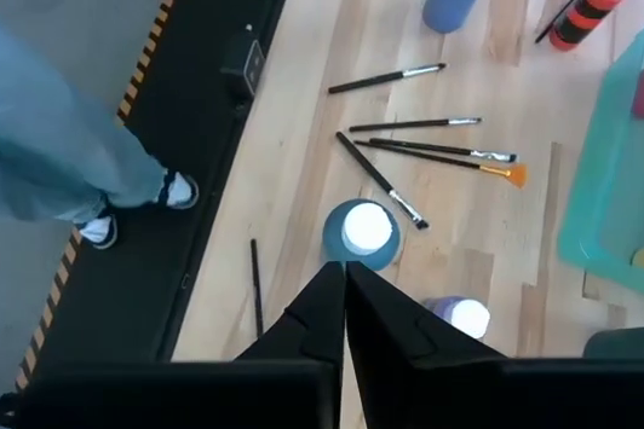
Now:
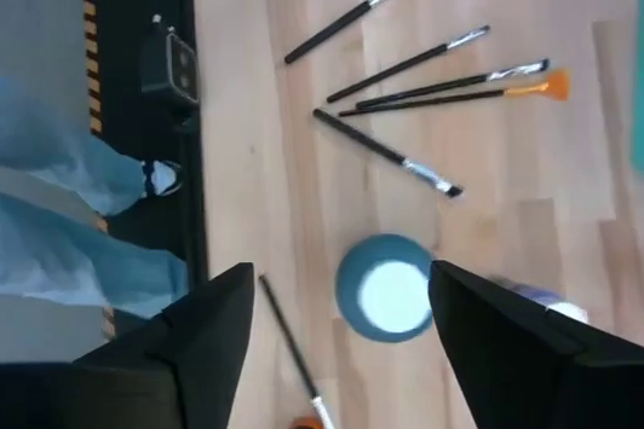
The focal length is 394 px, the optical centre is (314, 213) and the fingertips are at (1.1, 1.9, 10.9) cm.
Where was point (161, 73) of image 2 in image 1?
[240, 63]
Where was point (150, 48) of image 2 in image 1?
[239, 43]
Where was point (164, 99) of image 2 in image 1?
[231, 84]
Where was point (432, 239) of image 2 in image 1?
[395, 257]
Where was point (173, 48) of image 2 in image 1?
[254, 51]
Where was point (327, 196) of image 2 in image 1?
[326, 197]
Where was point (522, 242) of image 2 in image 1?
[462, 280]
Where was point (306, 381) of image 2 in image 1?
[259, 337]
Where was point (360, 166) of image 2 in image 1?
[358, 183]
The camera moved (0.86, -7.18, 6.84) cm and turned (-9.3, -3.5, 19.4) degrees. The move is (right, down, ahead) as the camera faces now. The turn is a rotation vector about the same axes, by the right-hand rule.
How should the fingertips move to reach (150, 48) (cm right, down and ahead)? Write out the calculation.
In image 1: (239, 43)
Lens distortion: small
Without the rotation = (239, 43) rotated by (9.3, 3.5, -19.4) degrees = (192, 0)
Parallax in y = 0 - 48 = -48 px
Pixels from centre = 0 - 213 = -213 px
Depth = (focal length * move down - pixels from centre * move ahead) / parallax = (394 * (-7.18) - (-213) * 6.84) / (-48) = (-2828.92 - (-1456.92)) / (-48) = -1372 / (-48) = 28.6 cm
Right of the camera ~ -11.9 cm
Down from the camera ~ -12.1 cm
From the fingertips = (right, down, depth) - fingertips = (-11.9, -12.1, 28.6) - (1.1, 1.9, 10.9) = (-13.0, -14.0, 17.7) cm
Between the fingers? no
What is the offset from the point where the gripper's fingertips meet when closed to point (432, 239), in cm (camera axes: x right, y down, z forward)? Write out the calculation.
In image 1: (395, 257)
Lens distortion: small
Without the rotation = (395, 257) rotated by (9.3, 3.5, -19.4) degrees = (420, 160)
Parallax in y = 160 - 239 = -79 px
Pixels from centre = 160 - 213 = -53 px
Depth = (focal length * move down - pixels from centre * move ahead) / parallax = (394 * (-7.18) - (-53) * 6.84) / (-79) = (-2828.92 - (-362.52)) / (-79) = -2466.4 / (-79) = 31.2 cm
Right of the camera = (x - centre x) * depth / focal length = (432 - 314) * 31.2 / 394 = 9.3 cm
Down from the camera = (y - centre y) * depth / focal length = (239 - 213) * 31.2 / 394 = 2.1 cm
From the fingertips = (right, down, depth) - fingertips = (9.3, 2.1, 31.2) - (1.1, 1.9, 10.9) = (8.2, 0.2, 20.3) cm
Between the fingers? no
